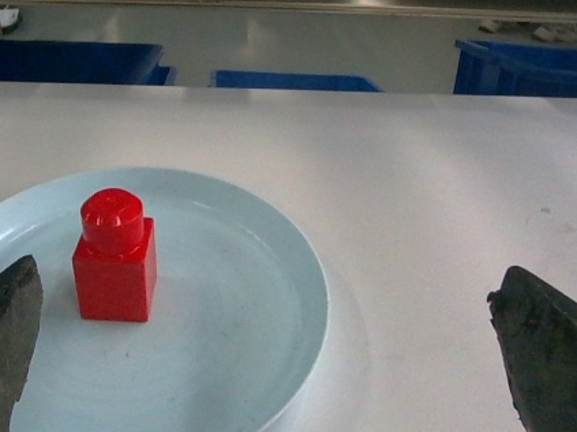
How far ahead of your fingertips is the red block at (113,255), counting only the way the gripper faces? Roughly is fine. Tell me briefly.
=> Looks like 0.11 meters.
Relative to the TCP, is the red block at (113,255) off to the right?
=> no
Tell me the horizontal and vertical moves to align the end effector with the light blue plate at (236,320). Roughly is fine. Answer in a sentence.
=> Jog 0.00 meters to the left and 0.12 meters down.
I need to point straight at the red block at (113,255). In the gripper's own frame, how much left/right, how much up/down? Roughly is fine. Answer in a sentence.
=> In the end effector's frame, pointing the fingers straight at the red block at (113,255) calls for a shift of 0.06 meters to the left and 0.09 meters down.
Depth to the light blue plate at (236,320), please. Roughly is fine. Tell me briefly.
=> 0.26 meters from the camera.
